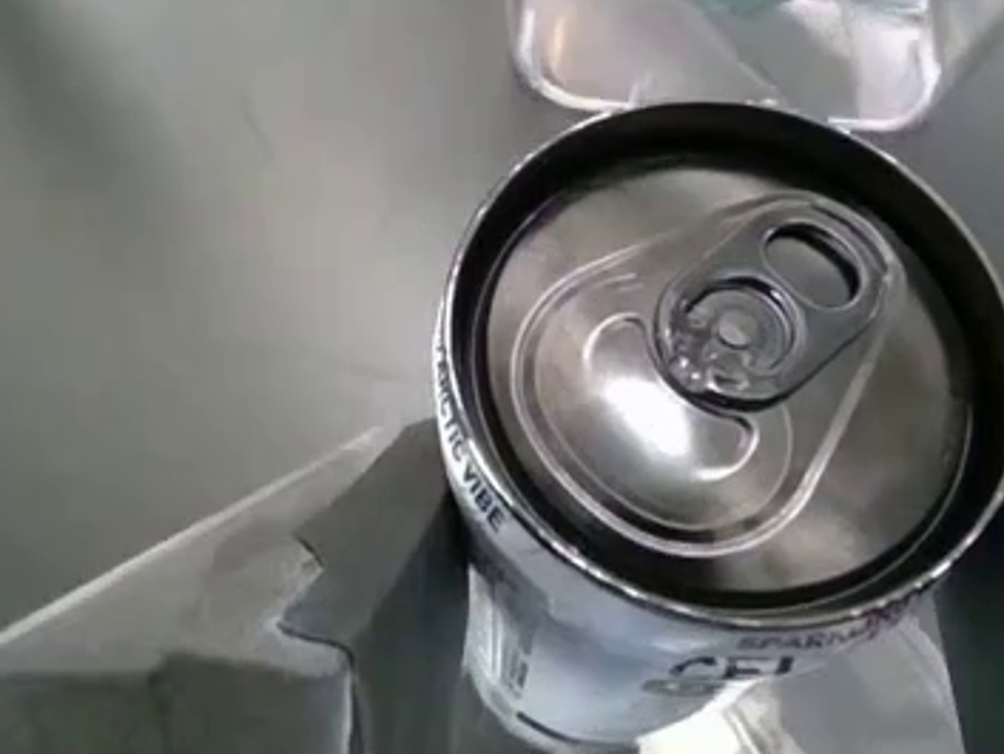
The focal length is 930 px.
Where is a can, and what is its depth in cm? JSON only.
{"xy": [729, 348], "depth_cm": 8.7}
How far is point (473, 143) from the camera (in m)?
0.297
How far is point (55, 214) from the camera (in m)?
0.275
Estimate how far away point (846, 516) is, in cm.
8.5
